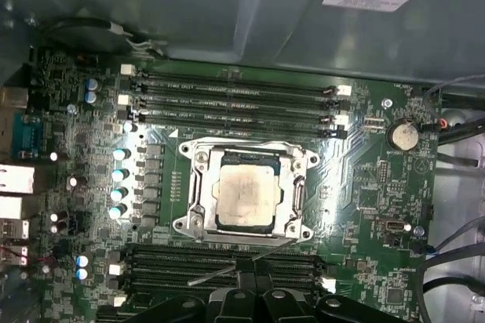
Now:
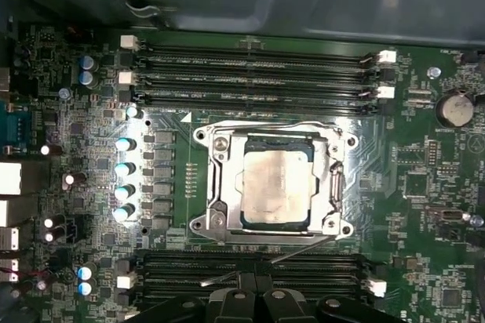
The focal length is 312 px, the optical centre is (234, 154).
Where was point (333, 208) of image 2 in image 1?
[295, 216]
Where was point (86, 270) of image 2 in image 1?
[84, 258]
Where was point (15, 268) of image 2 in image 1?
[24, 253]
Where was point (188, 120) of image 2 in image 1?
[175, 135]
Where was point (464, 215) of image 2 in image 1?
[406, 226]
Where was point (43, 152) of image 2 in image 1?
[52, 158]
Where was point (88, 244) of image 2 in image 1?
[86, 237]
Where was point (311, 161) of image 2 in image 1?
[278, 174]
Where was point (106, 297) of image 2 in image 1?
[99, 282]
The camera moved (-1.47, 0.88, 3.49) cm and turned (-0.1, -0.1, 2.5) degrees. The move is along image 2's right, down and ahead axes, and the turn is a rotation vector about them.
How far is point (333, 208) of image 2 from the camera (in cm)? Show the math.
Same point in image 1: (295, 216)
Lens distortion: small
Corrected for the turn = (295, 216) rotated by (0.1, 0.1, -2.5) degrees = (298, 213)
Parallax in x = 298 - 333 = -35 px
Pixels from centre = 298 - 234 = 64 px
Depth = (focal length * move right - pixels from centre * move ahead) / parallax = (312 * (-1.47) - 64 * 3.49) / (-35) = (-458.64 - 223.36) / (-35) = -682 / (-35) = 19.5 cm
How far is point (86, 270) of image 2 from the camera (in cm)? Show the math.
Same point in image 1: (84, 258)
Lens distortion: small
Corrected for the turn = (84, 258) rotated by (0.1, 0.1, -2.5) degrees = (89, 264)
Parallax in y = 264 - 270 = -6 px, too small to triangulate
Depth by eye ≈ 18.4 cm
